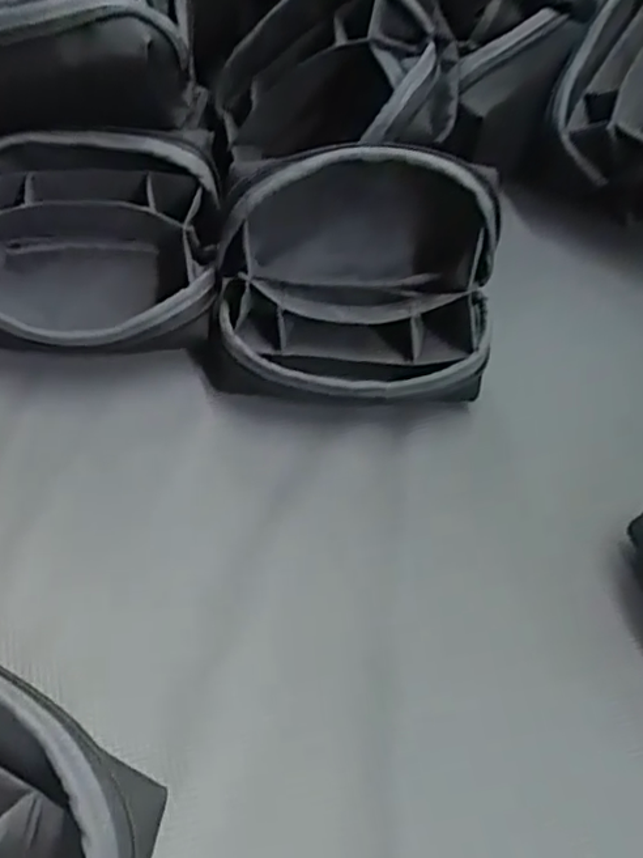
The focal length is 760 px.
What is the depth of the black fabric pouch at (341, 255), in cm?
46.4
